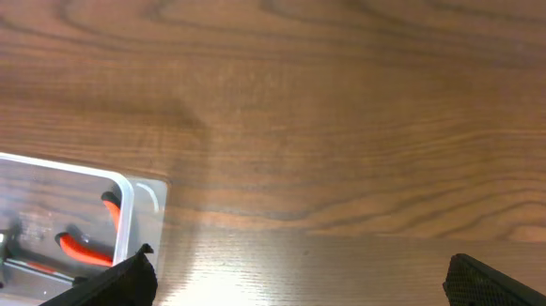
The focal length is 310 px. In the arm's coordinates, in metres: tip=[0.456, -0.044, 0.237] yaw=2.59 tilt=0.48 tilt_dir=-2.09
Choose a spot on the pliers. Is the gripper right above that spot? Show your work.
Pliers: at (85, 254)
Going straight down, the gripper lands at: (302, 211)
Offset right in the picture: about -0.239 m
Offset up in the picture: about -0.050 m
Picture right, in the arm's axes = (cos(yaw), sin(yaw)) = (cos(2.59), sin(2.59)) = (-0.852, 0.524)
Picture up, in the arm's axes = (-sin(yaw), cos(yaw)) = (-0.524, -0.852)
Move = offset right * picture right + offset up * picture up = -0.239 * (-0.852, 0.524) + (-0.050) * (-0.524, -0.852) = (0.230, -0.083) m
New position = tip + move = (0.456, -0.044) + (0.230, -0.083) = (0.686, -0.127) m
Distance to move = sqrt(0.230^2 + (-0.083)^2) = 0.245 m
Lined up (within 0.02 m)? 0.245 >= 0.02, so no
